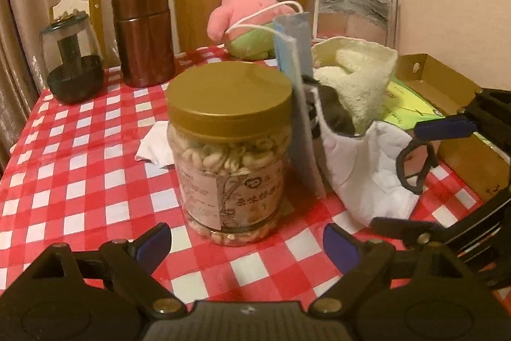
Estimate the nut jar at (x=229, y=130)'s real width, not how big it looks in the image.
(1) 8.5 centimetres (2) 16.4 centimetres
1
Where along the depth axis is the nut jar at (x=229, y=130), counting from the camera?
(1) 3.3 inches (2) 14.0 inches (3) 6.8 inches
3
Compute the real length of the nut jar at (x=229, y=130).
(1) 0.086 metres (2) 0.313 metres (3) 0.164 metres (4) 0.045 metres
3
